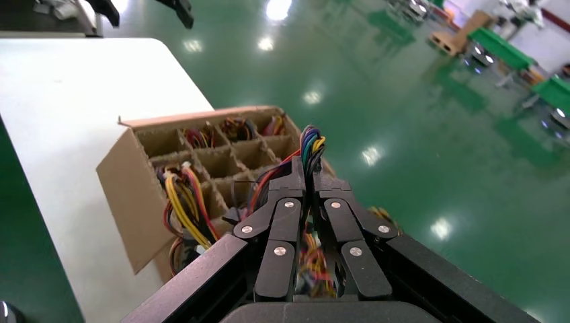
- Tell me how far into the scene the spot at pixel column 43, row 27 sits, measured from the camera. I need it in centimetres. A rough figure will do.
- 146cm
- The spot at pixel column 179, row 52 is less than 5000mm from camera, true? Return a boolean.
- True
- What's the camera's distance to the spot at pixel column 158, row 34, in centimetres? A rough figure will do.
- 254cm
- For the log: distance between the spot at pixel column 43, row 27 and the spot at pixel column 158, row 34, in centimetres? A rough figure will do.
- 118cm
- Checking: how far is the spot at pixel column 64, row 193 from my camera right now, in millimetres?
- 723mm
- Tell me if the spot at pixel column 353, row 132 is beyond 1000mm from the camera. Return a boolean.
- True
